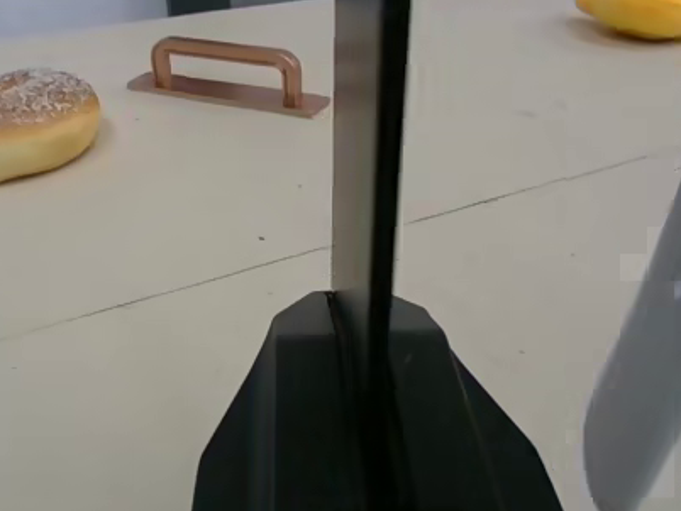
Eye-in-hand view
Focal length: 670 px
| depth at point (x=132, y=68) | 45.9 centimeters |
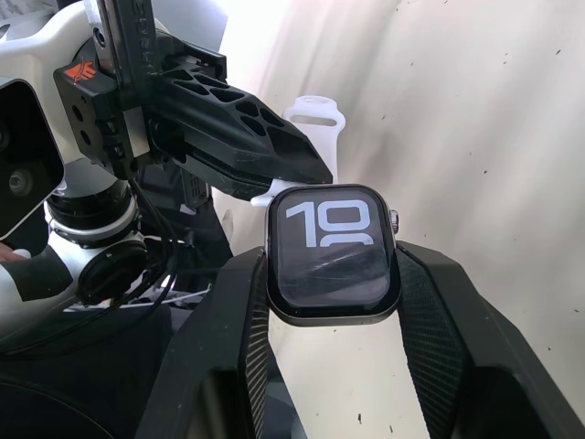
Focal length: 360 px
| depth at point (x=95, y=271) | 30.0 centimeters |
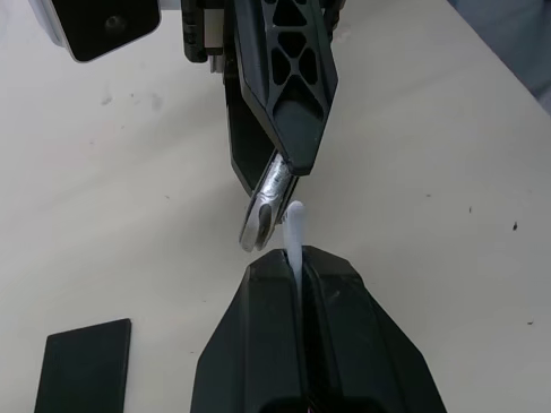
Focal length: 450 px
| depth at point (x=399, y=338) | 6.9 centimeters |
